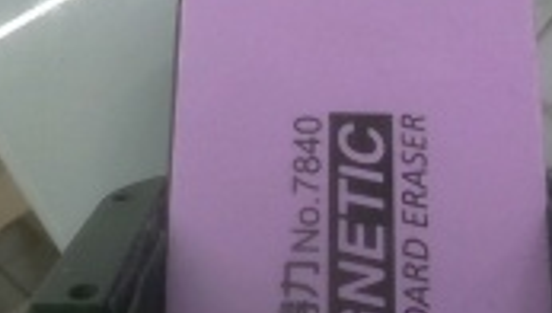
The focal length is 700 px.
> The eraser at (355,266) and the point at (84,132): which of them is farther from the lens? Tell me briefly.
My answer is the point at (84,132).
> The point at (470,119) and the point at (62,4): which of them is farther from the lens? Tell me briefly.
My answer is the point at (62,4).
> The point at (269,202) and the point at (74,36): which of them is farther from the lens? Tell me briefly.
My answer is the point at (74,36).
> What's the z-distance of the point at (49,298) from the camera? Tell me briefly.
Roughly 7.0cm.
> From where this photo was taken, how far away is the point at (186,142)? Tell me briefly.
8.5cm from the camera.
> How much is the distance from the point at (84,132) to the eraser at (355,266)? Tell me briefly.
5.8cm or so.
